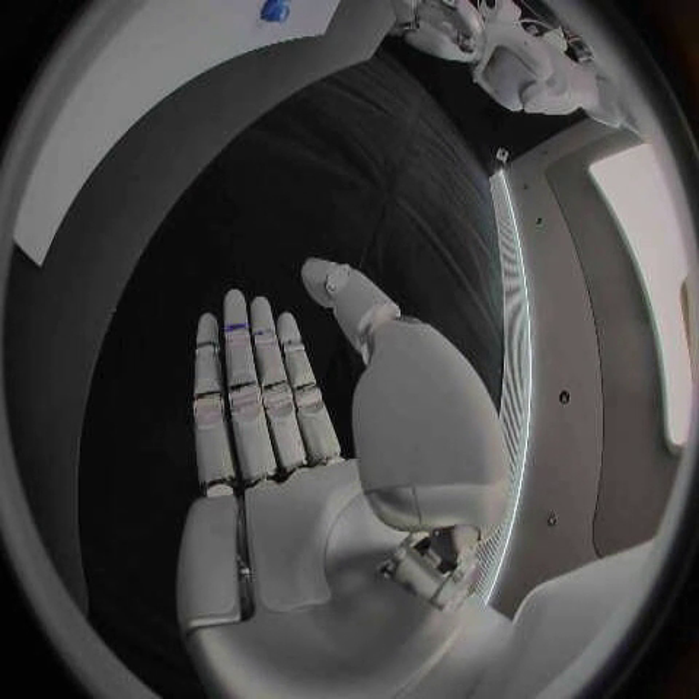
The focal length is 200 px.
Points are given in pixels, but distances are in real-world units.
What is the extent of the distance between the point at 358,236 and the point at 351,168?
29.5 centimetres

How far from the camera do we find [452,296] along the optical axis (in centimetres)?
101.8

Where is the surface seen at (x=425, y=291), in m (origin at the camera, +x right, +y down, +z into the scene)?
(0.394, -0.225, 0.887)

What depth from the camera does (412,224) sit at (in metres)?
0.895

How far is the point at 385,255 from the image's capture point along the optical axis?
767 millimetres

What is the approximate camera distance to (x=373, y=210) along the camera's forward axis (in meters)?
0.765

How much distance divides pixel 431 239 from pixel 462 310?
392 mm

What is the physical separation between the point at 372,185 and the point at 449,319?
2.211 ft

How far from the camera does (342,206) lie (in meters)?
0.682

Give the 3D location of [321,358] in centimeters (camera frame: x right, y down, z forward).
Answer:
(-6.6, 2.0, 57.2)

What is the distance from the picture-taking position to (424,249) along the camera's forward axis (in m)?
0.919

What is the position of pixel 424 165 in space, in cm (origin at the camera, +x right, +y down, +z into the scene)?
(55.4, -102.1, 106.7)

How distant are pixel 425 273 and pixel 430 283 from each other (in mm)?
47

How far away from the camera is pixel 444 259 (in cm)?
101.7

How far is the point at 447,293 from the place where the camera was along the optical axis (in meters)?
0.994

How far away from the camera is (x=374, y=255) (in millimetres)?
738
